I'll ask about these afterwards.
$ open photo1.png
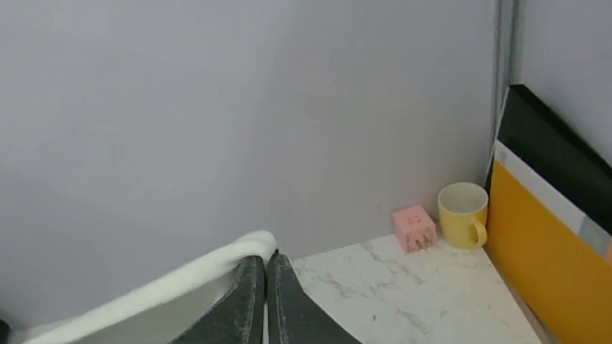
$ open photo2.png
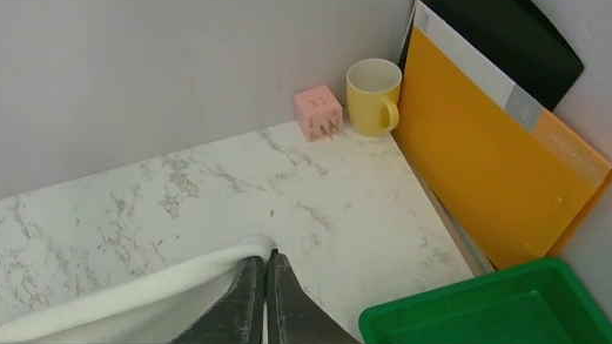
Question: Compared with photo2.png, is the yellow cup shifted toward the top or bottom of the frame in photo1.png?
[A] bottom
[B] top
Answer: [A] bottom

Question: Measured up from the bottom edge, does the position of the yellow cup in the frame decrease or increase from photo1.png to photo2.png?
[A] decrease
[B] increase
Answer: [B] increase

